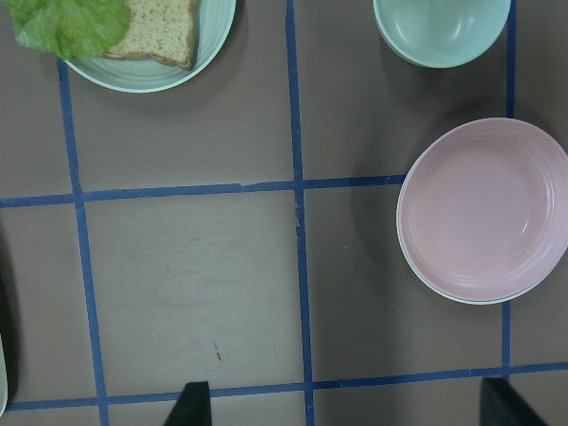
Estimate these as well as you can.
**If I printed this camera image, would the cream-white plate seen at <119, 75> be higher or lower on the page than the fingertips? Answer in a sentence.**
In the camera image, the cream-white plate seen at <119, 75> appears higher than the fingertips.

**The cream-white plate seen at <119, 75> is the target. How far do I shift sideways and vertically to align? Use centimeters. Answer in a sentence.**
To face the cream-white plate seen at <119, 75> head-on, the hand should translate 21.3 cm left and 18.4 cm up.

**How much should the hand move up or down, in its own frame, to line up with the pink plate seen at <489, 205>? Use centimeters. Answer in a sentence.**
To line the gripper up with the pink plate seen at <489, 205> in its own frame, it must move 4.6 cm up.

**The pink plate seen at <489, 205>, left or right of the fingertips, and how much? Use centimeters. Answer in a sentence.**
Laterally, the pink plate seen at <489, 205> lies away from the gripper tips by 19.3 cm right.

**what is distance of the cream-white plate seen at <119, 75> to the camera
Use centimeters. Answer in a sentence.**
From where the picture was taken, the cream-white plate seen at <119, 75> is about 46.4 cm away.

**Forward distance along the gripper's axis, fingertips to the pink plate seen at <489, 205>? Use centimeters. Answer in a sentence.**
The approach-axis offset between the TCP and the pink plate seen at <489, 205> is 35.8 cm.

